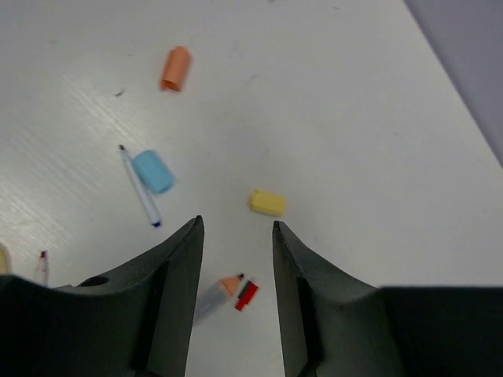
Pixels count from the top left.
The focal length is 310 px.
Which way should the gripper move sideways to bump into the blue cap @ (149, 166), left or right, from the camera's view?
left
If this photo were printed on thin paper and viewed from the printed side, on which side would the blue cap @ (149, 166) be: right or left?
left
